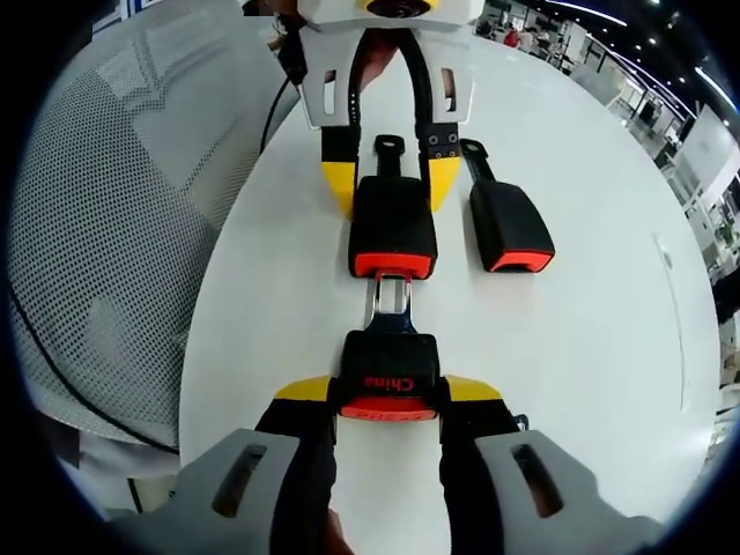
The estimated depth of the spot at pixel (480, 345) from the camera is 14.2 centimetres.
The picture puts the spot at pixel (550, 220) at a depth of 19.3 centimetres.
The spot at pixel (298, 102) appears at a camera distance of 26.5 centimetres.
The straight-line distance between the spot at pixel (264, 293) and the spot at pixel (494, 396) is 14.4 centimetres.
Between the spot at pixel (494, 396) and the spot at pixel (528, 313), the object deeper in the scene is the spot at pixel (528, 313).
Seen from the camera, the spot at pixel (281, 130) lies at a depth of 23.2 centimetres.
